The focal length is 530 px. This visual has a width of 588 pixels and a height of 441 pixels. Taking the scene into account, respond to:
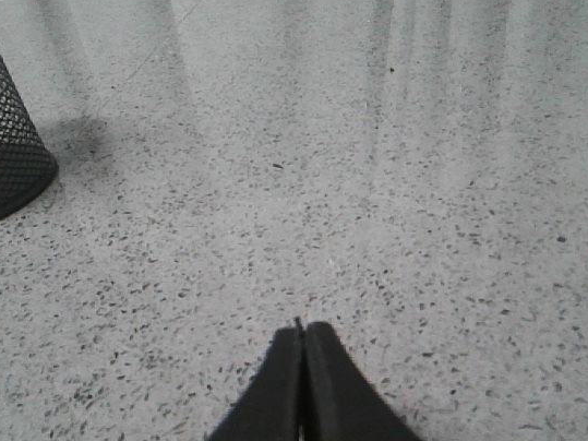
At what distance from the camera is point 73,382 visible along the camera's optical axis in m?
0.170

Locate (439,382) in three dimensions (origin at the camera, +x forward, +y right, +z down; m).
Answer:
(0.154, 0.042, 0.047)

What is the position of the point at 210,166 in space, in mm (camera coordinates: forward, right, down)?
(268, -42, -27)

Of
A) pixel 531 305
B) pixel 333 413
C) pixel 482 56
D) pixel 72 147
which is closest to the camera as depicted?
pixel 333 413

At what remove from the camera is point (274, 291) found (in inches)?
7.52

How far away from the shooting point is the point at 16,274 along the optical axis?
0.712 ft

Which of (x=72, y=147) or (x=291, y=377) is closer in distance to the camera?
(x=291, y=377)

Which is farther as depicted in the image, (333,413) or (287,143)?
(287,143)

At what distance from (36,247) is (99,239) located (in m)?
0.027

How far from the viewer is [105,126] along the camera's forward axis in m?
0.318

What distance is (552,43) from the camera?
1.114ft

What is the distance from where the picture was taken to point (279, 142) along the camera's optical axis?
279 mm

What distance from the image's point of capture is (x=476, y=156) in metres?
0.245

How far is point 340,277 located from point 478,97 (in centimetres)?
15.7

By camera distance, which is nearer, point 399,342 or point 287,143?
point 399,342

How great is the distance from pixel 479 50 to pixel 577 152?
132 mm

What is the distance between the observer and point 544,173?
0.229 meters

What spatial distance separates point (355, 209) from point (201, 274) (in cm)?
6.9

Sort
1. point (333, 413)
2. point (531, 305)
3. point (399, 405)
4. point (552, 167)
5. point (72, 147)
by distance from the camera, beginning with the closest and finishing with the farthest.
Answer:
point (333, 413)
point (399, 405)
point (531, 305)
point (552, 167)
point (72, 147)

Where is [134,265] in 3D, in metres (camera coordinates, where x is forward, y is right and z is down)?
(0.212, -0.062, 0.018)

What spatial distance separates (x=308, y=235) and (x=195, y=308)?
0.176 ft

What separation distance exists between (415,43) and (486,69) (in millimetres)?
66

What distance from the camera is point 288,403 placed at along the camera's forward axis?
82mm
